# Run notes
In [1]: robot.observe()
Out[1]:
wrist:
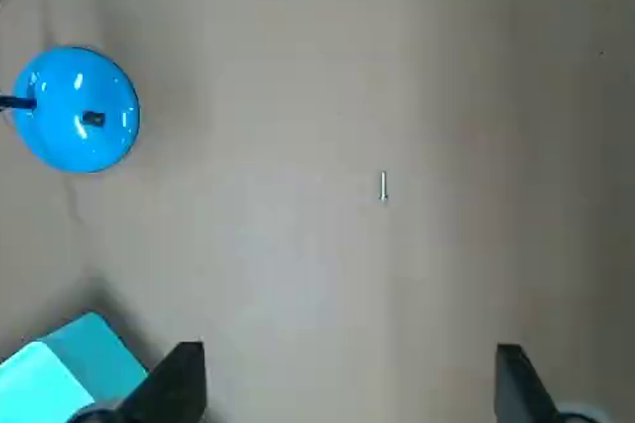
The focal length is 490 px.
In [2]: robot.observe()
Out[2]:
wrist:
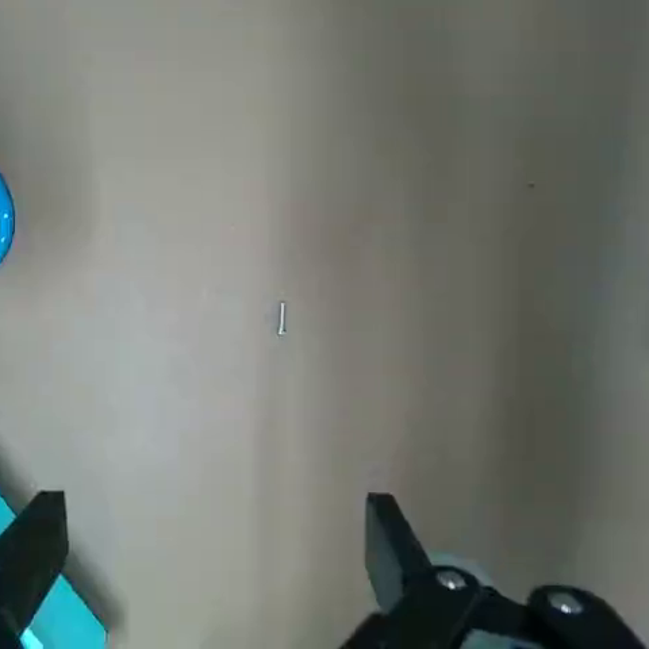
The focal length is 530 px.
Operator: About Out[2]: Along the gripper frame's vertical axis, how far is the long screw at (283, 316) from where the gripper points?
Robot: 1.6 cm up
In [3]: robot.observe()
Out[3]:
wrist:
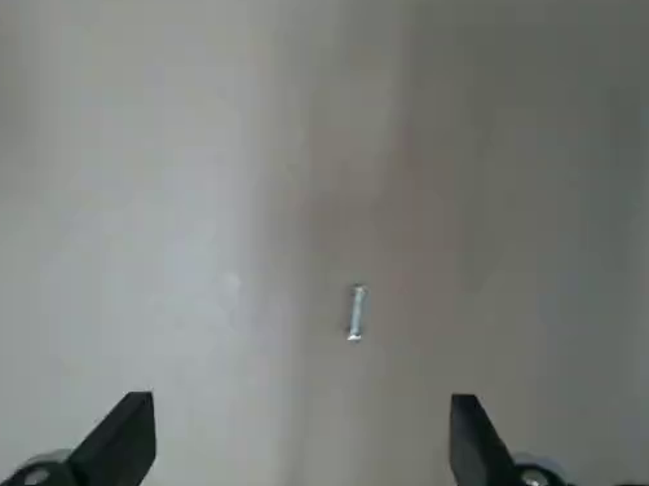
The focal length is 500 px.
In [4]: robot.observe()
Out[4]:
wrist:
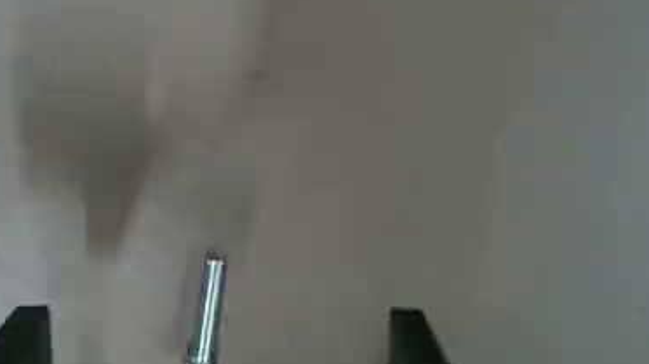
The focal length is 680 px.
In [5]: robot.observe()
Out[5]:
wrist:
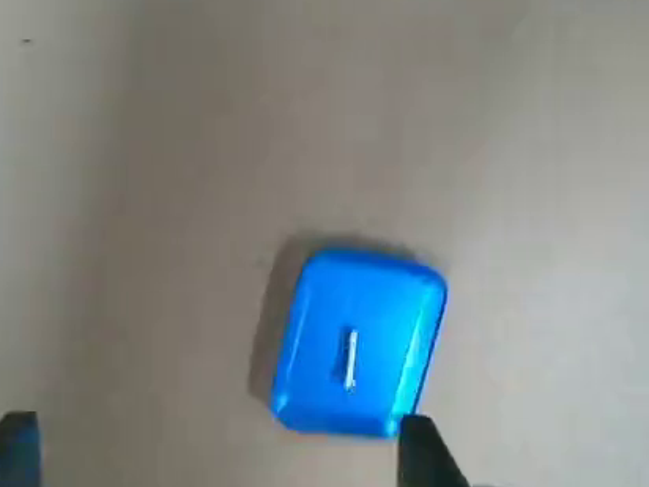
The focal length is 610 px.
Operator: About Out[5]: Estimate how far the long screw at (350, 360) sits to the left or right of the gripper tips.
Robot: 5.8 cm to the right
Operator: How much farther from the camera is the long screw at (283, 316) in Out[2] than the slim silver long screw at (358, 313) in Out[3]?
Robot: 24.1 cm
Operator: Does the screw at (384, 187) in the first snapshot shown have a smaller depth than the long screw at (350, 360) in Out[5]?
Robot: no
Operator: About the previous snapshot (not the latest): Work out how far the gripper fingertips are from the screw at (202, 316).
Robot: 3.0 cm
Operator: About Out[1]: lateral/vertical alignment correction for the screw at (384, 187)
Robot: 0.7 cm to the right; 0.2 cm up
